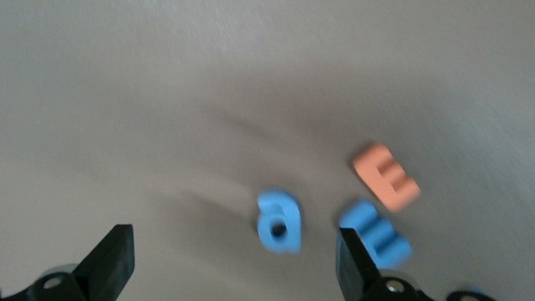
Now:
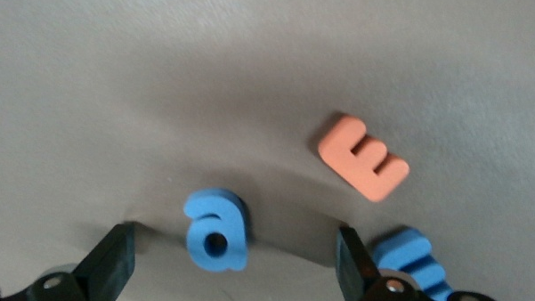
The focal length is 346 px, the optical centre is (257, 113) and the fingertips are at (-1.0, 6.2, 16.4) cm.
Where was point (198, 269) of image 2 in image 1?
[265, 250]
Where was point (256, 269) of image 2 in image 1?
[307, 254]
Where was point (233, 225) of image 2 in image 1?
[291, 219]
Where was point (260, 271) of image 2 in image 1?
[310, 256]
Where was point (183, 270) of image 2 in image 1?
[253, 249]
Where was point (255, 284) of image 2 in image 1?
[306, 266]
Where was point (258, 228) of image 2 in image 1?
[310, 223]
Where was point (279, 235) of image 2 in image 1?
[325, 231]
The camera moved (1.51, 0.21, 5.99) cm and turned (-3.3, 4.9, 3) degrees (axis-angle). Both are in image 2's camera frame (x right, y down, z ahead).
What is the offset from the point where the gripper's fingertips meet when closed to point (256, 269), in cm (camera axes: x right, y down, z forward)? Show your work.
Match in image 1: (307, 254)
Lens distortion: small
With the camera's turn undone = (307, 254) rotated by (3.3, -4.9, -3) degrees = (283, 228)
Disparity in y = 228 - 269 = -41 px
Pixels from centre = 228 - 113 = 115 px
Depth = (focal length * move down - pixels from centre * move ahead) / disparity = (346 * 0.21 - 115 * 5.99) / (-41) = (72.66 - 688.85) / (-41) = -616.19 / (-41) = 15.0 cm
Right of the camera = (x - centre x) * depth / focal length = (256 - 257) * 15.0 / 346 = 0.0 cm
Down from the camera = (y - centre y) * depth / focal length = (269 - 113) * 15.0 / 346 = 6.8 cm
From the fingertips = (right, down, depth) - fingertips = (0.0, 6.8, 15.0) - (-1.0, 6.2, 16.4) = (1.0, 0.6, -1.4) cm
Would the fingertips close on that exact spot? yes
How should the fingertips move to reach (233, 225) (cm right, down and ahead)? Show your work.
Match in image 1: (291, 219)
Lens distortion: small
With the camera's turn undone = (291, 219) rotated by (3.3, -4.9, -3) degrees = (266, 196)
Disparity in x = 266 - 233 = 33 px
Pixels from centre = 266 - 257 = 9 px
Depth = (focal length * move right - pixels from centre * move ahead) / disparity = (346 * 1.51 - 9 * 5.99) / 33 = (522.46 - 53.91) / 33 = 468.55 / 33 = 14.2 cm
Right of the camera = (x - centre x) * depth / focal length = (233 - 257) * 14.2 / 346 = -1.0 cm
Down from the camera = (y - centre y) * depth / focal length = (225 - 113) * 14.2 / 346 = 4.6 cm
From the fingertips = (right, down, depth) - fingertips = (-1.0, 4.6, 14.2) - (-1.0, 6.2, 16.4) = (0.0, -1.6, -2.2) cm
Would the fingertips close on that exact spot? maybe
